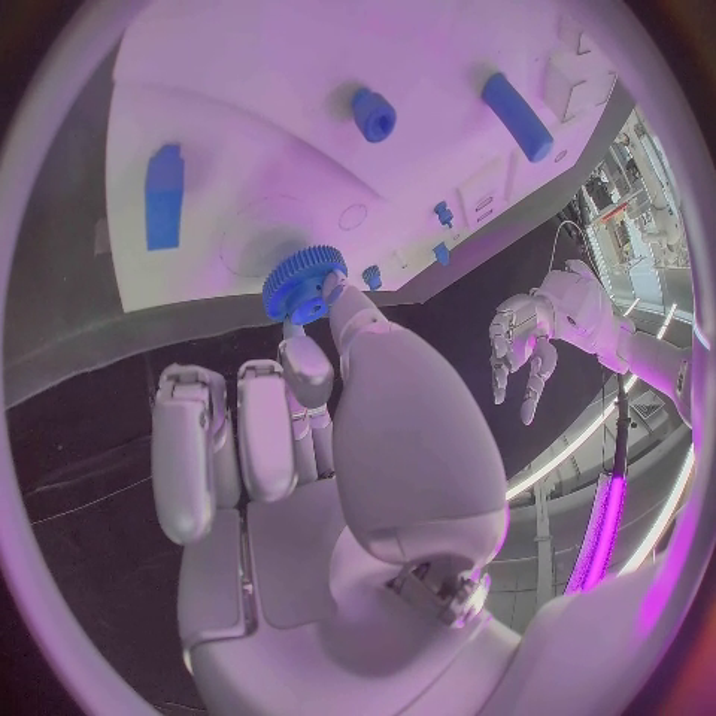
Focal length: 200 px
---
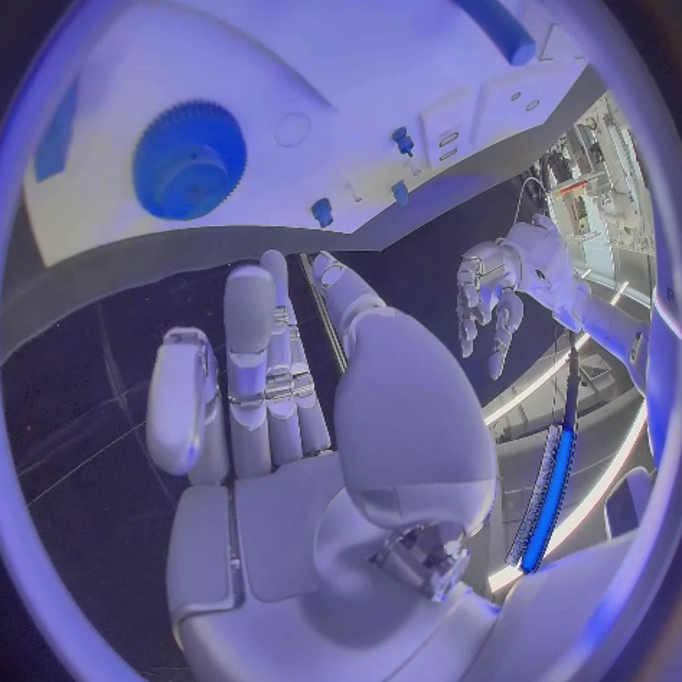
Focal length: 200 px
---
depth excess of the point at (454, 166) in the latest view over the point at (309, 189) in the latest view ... 7.1 cm
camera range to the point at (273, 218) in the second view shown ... 18.4 cm
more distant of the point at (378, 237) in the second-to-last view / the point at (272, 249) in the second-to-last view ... The point at (378, 237) in the second-to-last view
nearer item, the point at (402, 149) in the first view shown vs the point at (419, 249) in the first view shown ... The point at (402, 149) in the first view shown
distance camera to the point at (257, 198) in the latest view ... 14.1 cm
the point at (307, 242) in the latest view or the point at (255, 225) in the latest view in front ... The point at (255, 225) in the latest view
